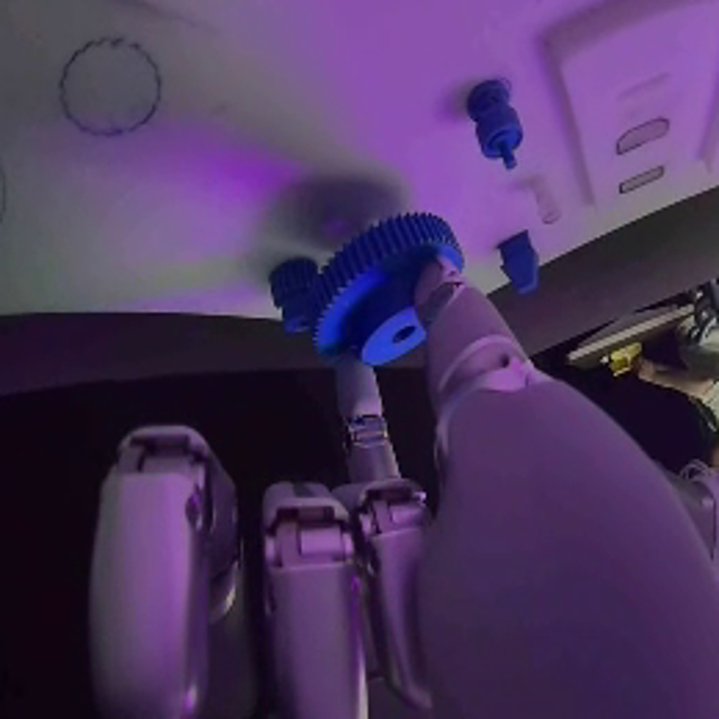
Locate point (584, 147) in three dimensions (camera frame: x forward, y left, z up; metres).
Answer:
(0.119, -0.081, 0.070)

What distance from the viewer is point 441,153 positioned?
12.6 cm

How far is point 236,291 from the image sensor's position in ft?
0.558

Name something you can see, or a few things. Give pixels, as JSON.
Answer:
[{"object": "gear", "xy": [385, 283]}]

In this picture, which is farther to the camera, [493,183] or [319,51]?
[493,183]

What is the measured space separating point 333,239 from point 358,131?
0.173 feet

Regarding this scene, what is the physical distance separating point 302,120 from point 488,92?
54mm

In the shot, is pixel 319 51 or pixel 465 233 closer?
pixel 319 51

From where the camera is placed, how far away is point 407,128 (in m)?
0.113

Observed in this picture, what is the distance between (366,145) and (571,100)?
0.216ft

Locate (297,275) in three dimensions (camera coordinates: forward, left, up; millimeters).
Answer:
(162, 27, 29)

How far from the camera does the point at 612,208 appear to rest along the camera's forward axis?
0.171m

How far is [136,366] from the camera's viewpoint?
0.204 m

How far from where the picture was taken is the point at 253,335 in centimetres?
22.3

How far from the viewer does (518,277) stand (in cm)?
19.3

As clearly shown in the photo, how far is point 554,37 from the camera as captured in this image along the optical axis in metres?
0.084

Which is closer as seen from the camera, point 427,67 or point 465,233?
point 427,67

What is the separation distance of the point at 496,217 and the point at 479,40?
0.318 feet
